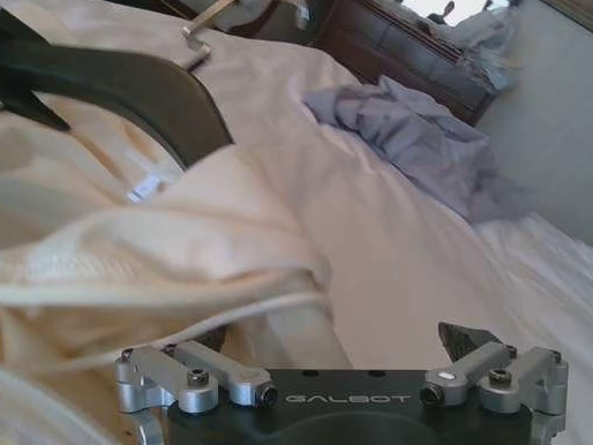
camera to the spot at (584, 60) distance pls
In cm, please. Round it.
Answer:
272 centimeters
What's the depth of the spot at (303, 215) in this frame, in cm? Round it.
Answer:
48 centimeters
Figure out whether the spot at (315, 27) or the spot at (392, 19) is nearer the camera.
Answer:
the spot at (392, 19)
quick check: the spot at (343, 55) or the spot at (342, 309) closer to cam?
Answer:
the spot at (342, 309)
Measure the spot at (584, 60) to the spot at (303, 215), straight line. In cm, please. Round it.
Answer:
302 centimeters
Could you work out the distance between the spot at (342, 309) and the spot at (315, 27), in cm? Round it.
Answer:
305 centimeters
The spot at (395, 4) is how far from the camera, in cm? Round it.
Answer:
281 centimeters
